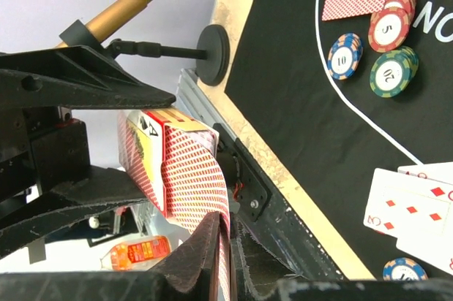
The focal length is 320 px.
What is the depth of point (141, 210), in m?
1.237
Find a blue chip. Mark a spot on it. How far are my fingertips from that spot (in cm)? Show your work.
Where the fingertips would meet: pixel (222, 235), depth ≈ 14.8 cm
Blue chip: pixel (402, 269), depth ≈ 30.7 cm
Forward = object depth − fingertip depth = 30.7 − 14.8 = 15.9 cm
Right of the fingertips ≈ 17.3 cm
Down from the fingertips ≈ 6.2 cm
Straight-line distance = √(forward² + right² + down²) = √(15.9² + 17.3² + 6.2²) = 24.3 cm
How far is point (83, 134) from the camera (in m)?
0.246
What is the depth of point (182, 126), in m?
0.176
